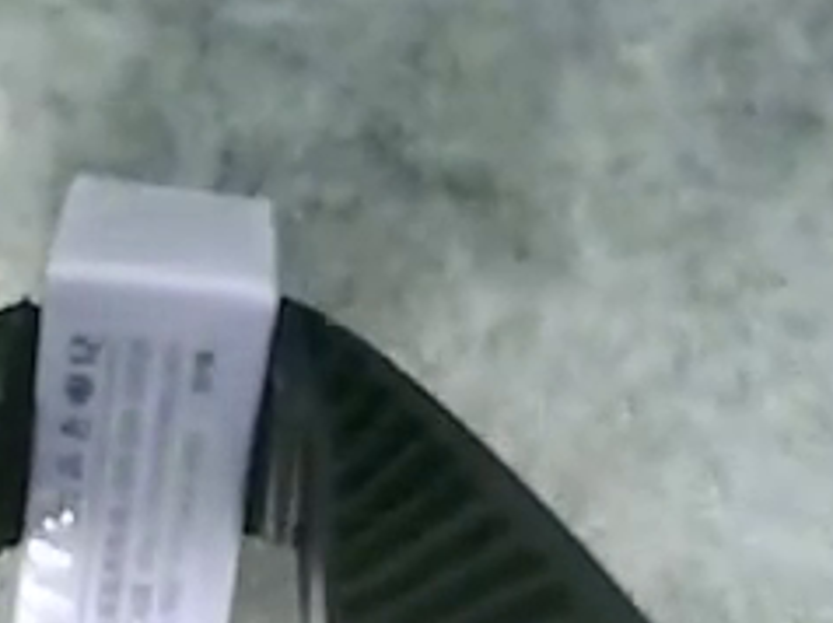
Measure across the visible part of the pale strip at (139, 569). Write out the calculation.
Physical span: about 1.6 cm
Opposite edges: (22, 555), (231, 581)
Apparent span = sqrt((231 - 22)^2 + (581 - 555)^2) = 211 px
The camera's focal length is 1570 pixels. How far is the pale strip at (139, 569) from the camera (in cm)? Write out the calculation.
Distance from the camera = focal length * physical span / apparent span = 1570 * 1.6 / 211 = 11.9 cm
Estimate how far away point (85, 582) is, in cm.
12.3
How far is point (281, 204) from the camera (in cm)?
13.3
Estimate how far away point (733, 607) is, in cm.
14.7
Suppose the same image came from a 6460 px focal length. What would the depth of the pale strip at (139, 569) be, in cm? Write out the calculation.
Distance from the camera = focal length * physical span / apparent span = 6460 * 1.6 / 211 = 49.0 cm
